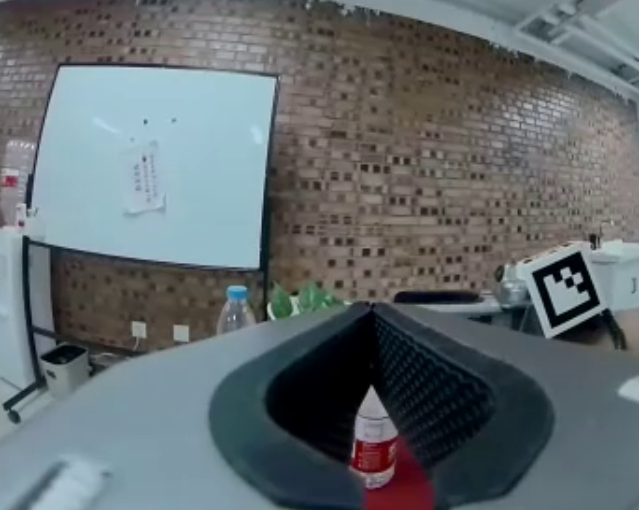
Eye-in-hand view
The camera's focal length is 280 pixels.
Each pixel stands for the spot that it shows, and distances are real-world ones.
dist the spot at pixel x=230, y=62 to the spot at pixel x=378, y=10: 3.6ft
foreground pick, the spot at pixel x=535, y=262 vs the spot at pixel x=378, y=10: the spot at pixel x=535, y=262
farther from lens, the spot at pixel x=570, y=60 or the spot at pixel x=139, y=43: the spot at pixel x=570, y=60
